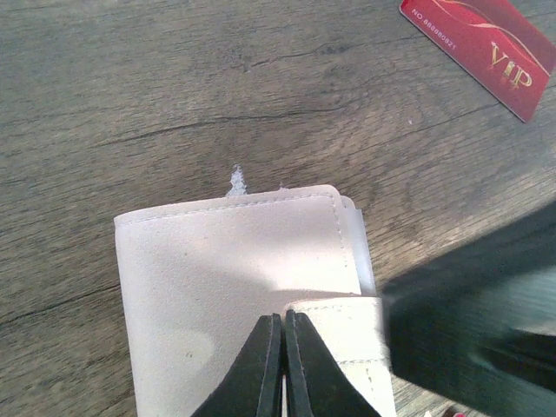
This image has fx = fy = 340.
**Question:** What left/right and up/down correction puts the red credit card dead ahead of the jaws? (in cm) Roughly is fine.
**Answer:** 10 cm right, then 8 cm up

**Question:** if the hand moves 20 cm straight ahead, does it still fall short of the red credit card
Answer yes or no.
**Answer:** no

